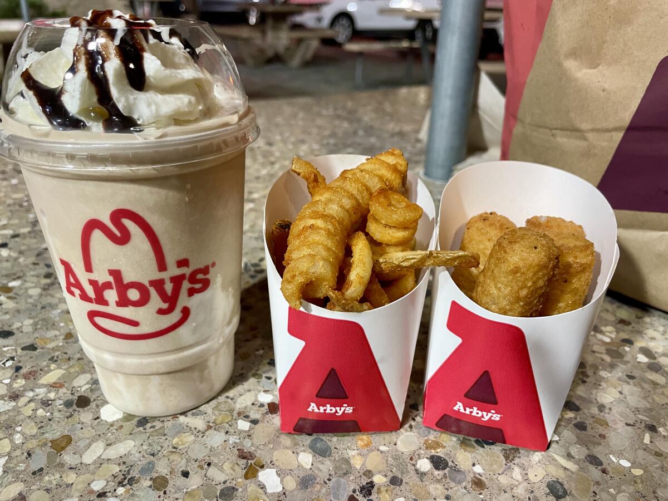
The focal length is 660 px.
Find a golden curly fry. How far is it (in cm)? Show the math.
Pixel: (333, 226)
Edge pixels: (284, 296), (386, 151)
Size in the image = sqrt((386 - 284)**2 + (296 - 151)**2) = 177 px
Physical size ~ 7.4 cm
Depth = focal length * physical size / size in the image = 660 * 7.4 / 177 = 27.6 cm
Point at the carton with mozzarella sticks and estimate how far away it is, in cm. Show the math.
Pixel: (515, 300)
Edge pixels: (485, 438), (543, 166)
Size in the image = sqrt((543 - 485)**2 + (438 - 166)**2) = 278 px
Physical size ~ 12.2 cm
Depth = focal length * physical size / size in the image = 660 * 12.2 / 278 = 29.0 cm
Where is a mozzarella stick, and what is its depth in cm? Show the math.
Pixel: (569, 264)
Edge pixels: (561, 218), (570, 310)
Size in the image = sqrt((570 - 561)**2 + (310 - 218)**2) = 92 px
Physical size ~ 4.2 cm
Depth = focal length * physical size / size in the image = 660 * 4.2 / 92 = 30.1 cm
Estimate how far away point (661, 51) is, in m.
0.33
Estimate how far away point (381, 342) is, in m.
0.27
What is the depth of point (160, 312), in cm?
28.1
